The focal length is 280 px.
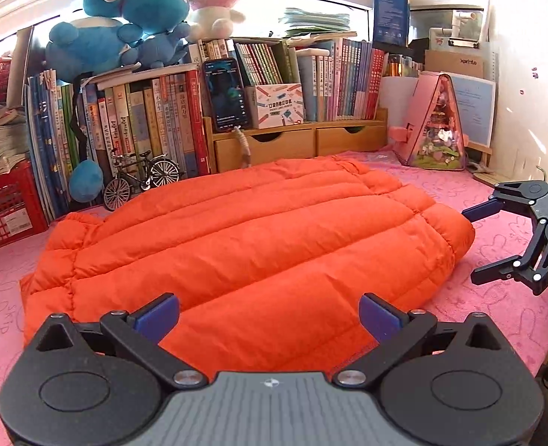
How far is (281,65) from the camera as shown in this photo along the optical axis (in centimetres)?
59.2

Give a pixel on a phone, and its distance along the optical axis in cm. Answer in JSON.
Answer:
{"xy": [227, 96], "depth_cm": 53.4}

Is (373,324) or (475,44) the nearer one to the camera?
(373,324)

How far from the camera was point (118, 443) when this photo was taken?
33 millimetres

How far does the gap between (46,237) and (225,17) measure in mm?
580

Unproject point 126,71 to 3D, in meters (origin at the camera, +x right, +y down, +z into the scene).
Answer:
(-0.282, -0.294, 0.422)

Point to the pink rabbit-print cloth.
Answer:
(0, 278)

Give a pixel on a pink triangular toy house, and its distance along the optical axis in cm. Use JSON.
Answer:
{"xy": [436, 125], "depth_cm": 54.8}

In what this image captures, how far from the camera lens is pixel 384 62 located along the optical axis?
643mm

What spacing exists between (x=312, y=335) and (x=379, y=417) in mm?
117

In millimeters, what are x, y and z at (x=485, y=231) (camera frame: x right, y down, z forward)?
(323, 11, 336)

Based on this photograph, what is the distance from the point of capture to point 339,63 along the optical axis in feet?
1.977

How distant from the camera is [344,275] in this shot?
183 mm

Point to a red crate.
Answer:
(0,215)

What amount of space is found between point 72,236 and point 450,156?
0.740 metres

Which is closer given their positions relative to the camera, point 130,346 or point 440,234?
point 130,346

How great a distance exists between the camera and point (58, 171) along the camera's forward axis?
39.3 centimetres

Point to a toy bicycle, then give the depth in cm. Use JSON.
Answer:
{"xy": [142, 181], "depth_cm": 48.6}

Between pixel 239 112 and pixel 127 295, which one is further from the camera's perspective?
pixel 239 112

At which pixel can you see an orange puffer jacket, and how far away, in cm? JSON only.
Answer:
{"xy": [242, 241], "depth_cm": 19.2}

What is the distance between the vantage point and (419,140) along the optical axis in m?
0.560

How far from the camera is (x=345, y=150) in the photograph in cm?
66.5

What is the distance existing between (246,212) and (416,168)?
0.526 metres
